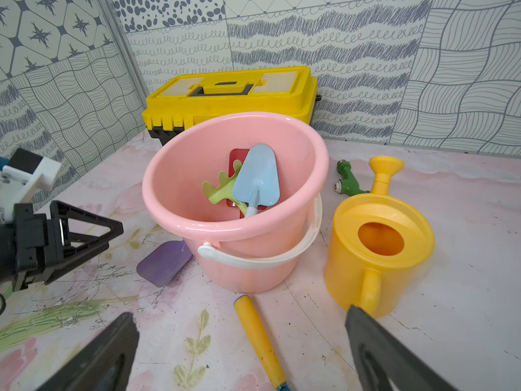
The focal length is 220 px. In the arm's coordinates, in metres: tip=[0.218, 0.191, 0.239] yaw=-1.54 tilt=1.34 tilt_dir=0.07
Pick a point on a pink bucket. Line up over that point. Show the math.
Pink bucket: pixel (247, 253)
Spot straight below the gripper: below the picture
Gap right in the picture ≈ -0.006 m
Gap up in the picture ≈ 0.096 m
Picture right, in the arm's axes = (cos(yaw), sin(yaw)) = (cos(-1.54), sin(-1.54)) = (0.031, -1.000)
Picture up, in the arm's axes = (-sin(yaw), cos(yaw)) = (1.000, 0.031)
Move = gap right × picture right + gap up × picture up = -0.006 × (0.031, -1.000) + 0.096 × (1.000, 0.031) = (0.096, 0.009) m
Target = tip + move = (0.218, 0.191) + (0.096, 0.009) = (0.314, 0.200) m
Length of the move = √(0.096² + 0.009²) = 0.096 m
Already lined up (within 0.02 m)? 0.096 ≥ 0.02, so no
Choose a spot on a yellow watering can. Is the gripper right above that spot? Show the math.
Yellow watering can: pixel (382, 239)
Spot straight below the gripper: below the picture
Gap right in the picture ≈ 0.144 m
Gap up in the picture ≈ 0.126 m
Picture right, in the arm's axes = (cos(yaw), sin(yaw)) = (cos(-1.54), sin(-1.54)) = (0.031, -1.000)
Picture up, in the arm's axes = (-sin(yaw), cos(yaw)) = (1.000, 0.031)
Move = gap right × picture right + gap up × picture up = 0.144 × (0.031, -1.000) + 0.126 × (1.000, 0.031) = (0.130, -0.140) m
Target = tip + move = (0.218, 0.191) + (0.130, -0.140) = (0.348, 0.051) m
Length of the move = √(0.130² + (-0.140)²) = 0.191 m
Lined up (within 0.02 m)? 0.191 ≥ 0.02, so no
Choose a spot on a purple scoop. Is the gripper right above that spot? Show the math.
Purple scoop: pixel (169, 257)
Spot straight below the gripper: below the picture
Gap right in the picture ≈ -0.160 m
Gap up in the picture ≈ 0.198 m
Picture right, in the arm's axes = (cos(yaw), sin(yaw)) = (cos(-1.54), sin(-1.54)) = (0.031, -1.000)
Picture up, in the arm's axes = (-sin(yaw), cos(yaw)) = (1.000, 0.031)
Move = gap right × picture right + gap up × picture up = -0.160 × (0.031, -1.000) + 0.198 × (1.000, 0.031) = (0.193, 0.166) m
Target = tip + move = (0.218, 0.191) + (0.193, 0.166) = (0.411, 0.357) m
Length of the move = √(0.193² + 0.166²) = 0.255 m
Lined up (within 0.02 m)? 0.255 ≥ 0.02, so no
